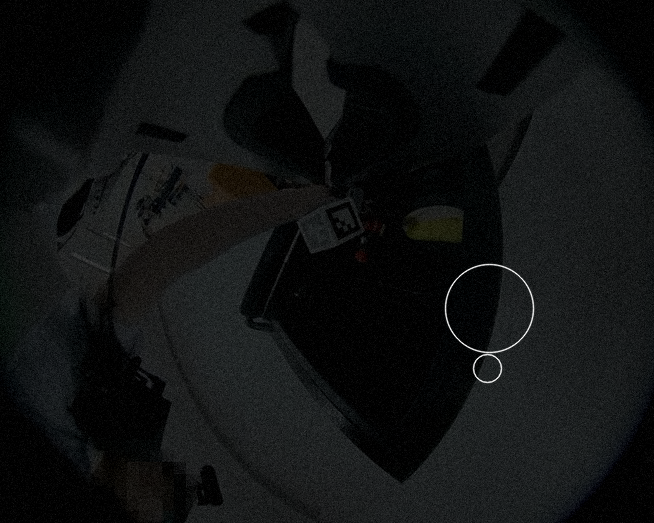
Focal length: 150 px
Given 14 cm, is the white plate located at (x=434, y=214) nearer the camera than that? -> no
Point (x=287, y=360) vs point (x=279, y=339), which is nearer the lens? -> point (x=287, y=360)
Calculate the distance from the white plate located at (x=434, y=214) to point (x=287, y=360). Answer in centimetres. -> approximately 41 cm
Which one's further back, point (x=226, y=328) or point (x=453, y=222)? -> point (x=226, y=328)
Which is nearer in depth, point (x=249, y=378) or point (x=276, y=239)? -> point (x=276, y=239)
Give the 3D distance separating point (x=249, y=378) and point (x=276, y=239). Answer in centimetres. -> approximately 123 cm
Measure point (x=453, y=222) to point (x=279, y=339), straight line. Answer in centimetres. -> approximately 43 cm
